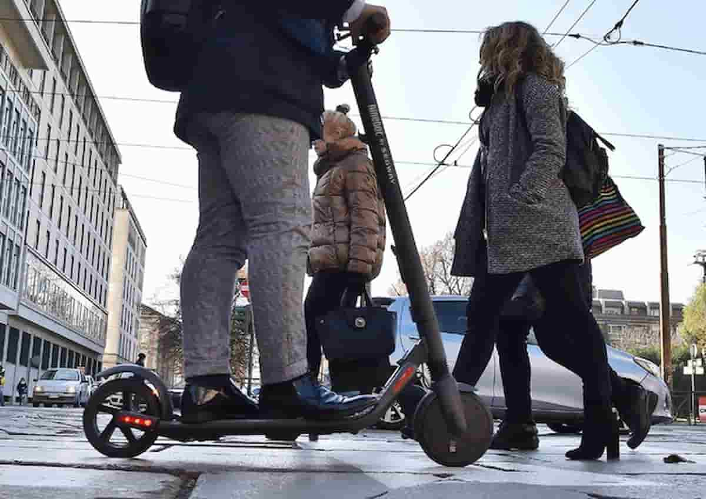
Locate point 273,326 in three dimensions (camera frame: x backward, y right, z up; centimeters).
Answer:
(-248, -22, -21)

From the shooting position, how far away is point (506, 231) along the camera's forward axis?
361 centimetres

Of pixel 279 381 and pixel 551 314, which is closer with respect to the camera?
pixel 279 381

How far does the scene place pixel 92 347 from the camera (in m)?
70.6

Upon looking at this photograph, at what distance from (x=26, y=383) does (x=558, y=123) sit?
1827 inches

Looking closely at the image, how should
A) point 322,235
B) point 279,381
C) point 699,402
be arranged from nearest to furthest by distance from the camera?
1. point 279,381
2. point 322,235
3. point 699,402

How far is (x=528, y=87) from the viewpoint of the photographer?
3729mm

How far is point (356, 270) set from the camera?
15.1 feet

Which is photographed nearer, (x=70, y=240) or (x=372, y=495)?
(x=372, y=495)

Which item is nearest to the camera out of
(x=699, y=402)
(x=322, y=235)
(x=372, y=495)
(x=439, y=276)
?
(x=372, y=495)

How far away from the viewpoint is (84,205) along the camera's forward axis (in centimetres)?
6425

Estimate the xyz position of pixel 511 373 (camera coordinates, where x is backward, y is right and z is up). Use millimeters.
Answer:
(-4461, 794, -620)

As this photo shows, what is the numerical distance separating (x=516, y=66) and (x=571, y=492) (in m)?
2.27

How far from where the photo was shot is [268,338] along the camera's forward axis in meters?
2.47

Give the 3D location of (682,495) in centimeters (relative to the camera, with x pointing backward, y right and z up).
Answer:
(-199, 74, -55)

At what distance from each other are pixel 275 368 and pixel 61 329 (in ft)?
190

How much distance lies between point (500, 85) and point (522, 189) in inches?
22.7

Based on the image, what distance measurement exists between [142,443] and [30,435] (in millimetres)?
1747

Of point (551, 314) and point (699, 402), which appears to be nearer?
point (551, 314)

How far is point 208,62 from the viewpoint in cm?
252

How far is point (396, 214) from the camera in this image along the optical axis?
2557mm

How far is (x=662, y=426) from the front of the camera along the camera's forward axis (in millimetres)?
16422

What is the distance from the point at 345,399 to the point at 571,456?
4.60 feet
